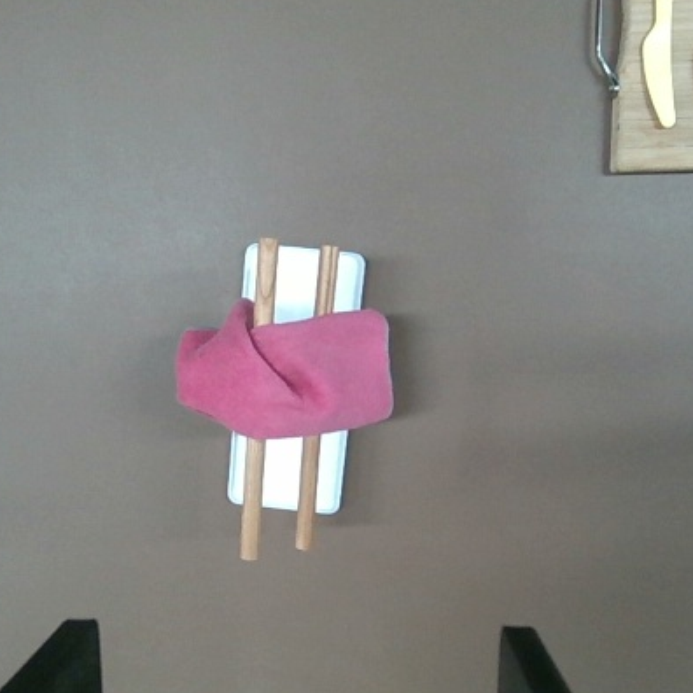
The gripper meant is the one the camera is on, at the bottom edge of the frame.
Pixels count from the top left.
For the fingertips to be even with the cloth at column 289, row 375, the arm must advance 32.5 cm.
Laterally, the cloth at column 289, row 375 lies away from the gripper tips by 2.8 cm left.
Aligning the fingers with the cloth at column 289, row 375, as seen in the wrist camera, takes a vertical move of 5.7 cm up.
